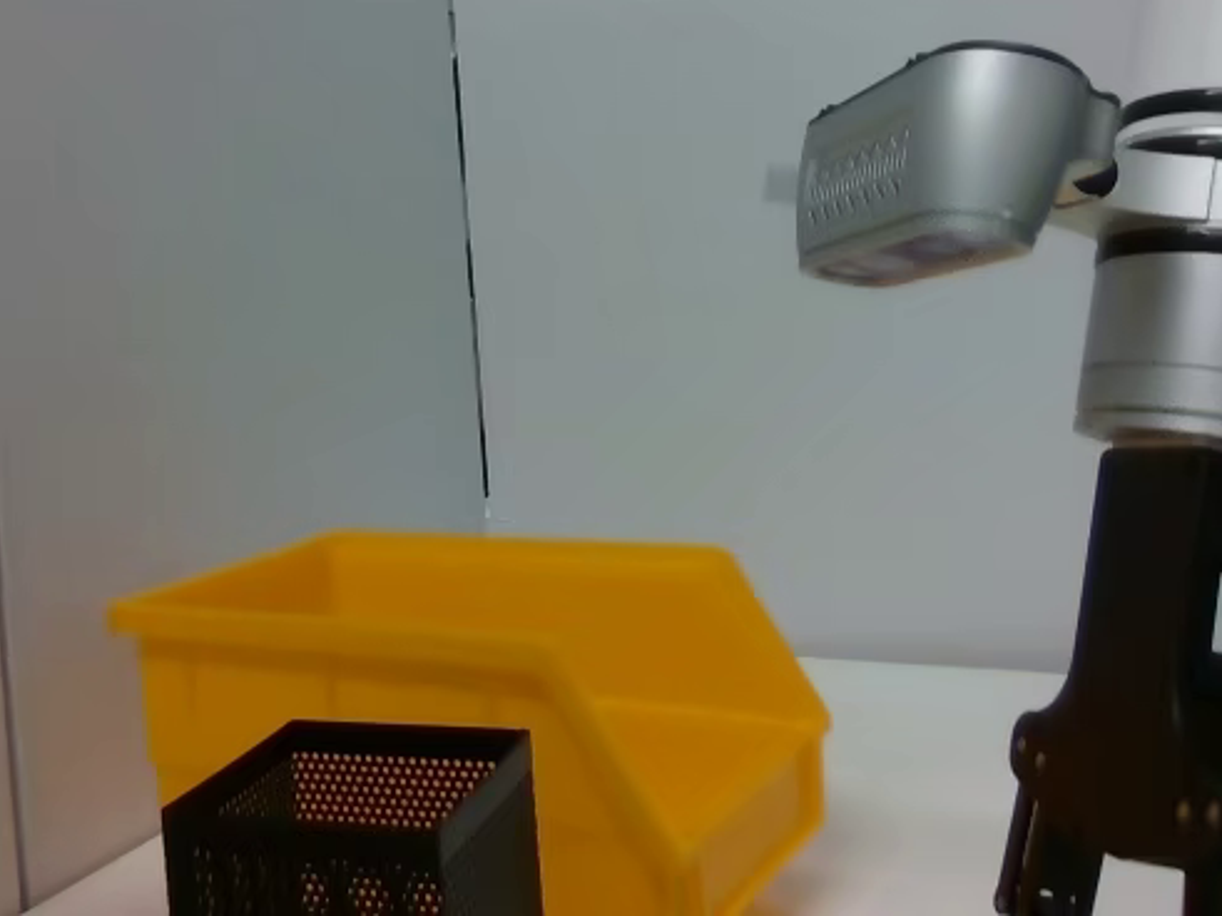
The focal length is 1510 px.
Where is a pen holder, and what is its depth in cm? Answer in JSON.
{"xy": [352, 832], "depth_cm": 34.0}
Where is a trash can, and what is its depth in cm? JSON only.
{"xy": [511, 690], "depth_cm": 46.2}
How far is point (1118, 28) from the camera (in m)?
0.766
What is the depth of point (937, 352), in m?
0.816
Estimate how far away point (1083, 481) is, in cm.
79.1
